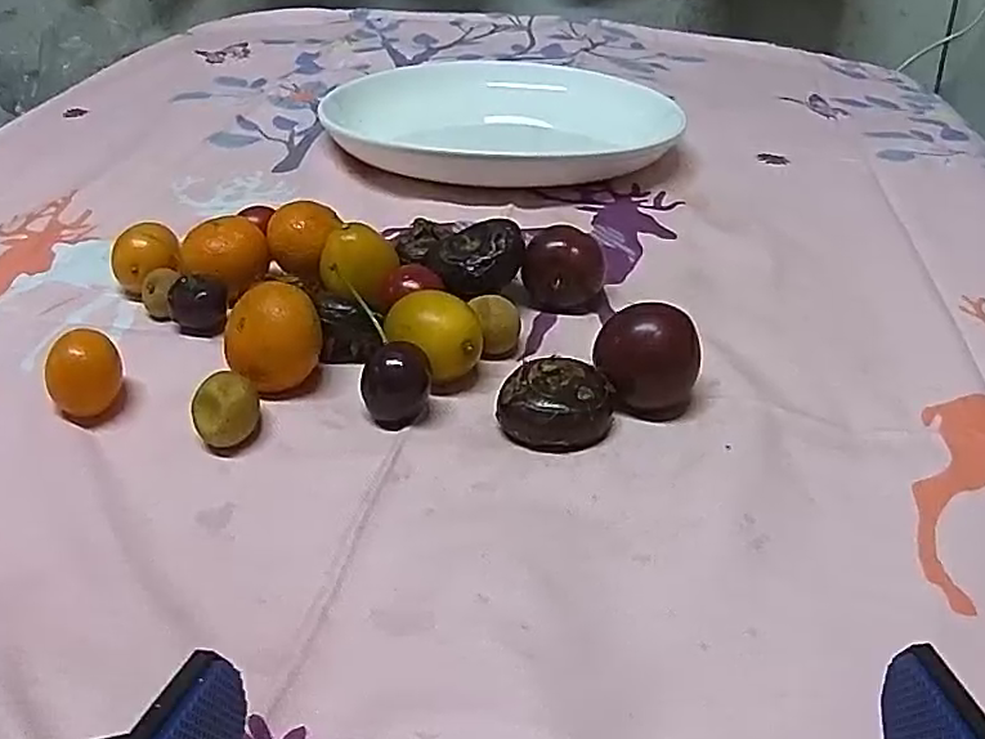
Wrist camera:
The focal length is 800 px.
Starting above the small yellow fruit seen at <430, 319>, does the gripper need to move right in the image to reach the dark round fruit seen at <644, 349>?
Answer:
Yes.
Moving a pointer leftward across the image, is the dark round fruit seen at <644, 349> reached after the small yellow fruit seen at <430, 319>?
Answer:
No.
